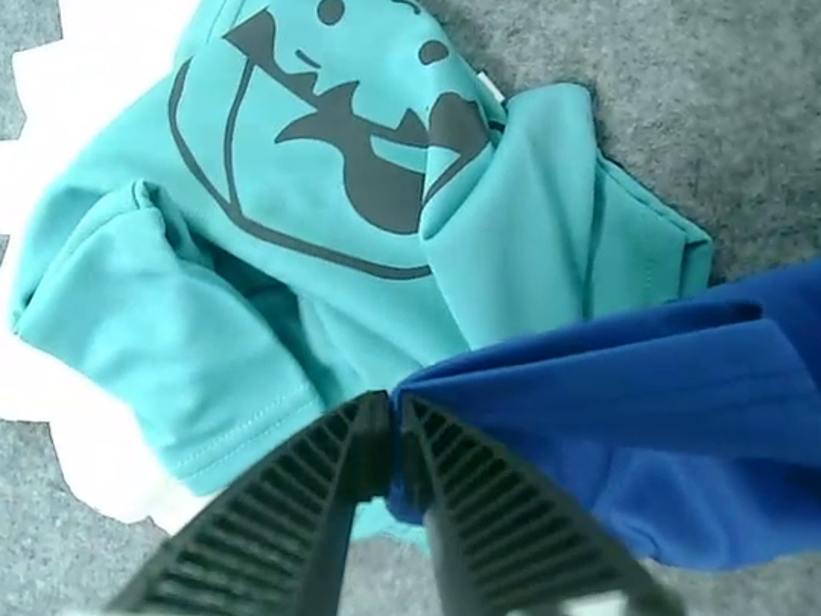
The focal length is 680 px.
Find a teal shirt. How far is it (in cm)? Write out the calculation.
Pixel: (318, 216)
Opposite edges: (210, 492), (479, 81)
Span in pixels = √((479 − 210)² + (492 − 81)²) = 491 px
Physical span ≈ 16.8 cm
Distance from the camera = focal length × physical span ÷ span in pixels = 680 × 16.8 ÷ 491 = 23.3 cm
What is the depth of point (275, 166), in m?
0.219
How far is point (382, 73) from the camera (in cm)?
22.8
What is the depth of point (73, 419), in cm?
24.3
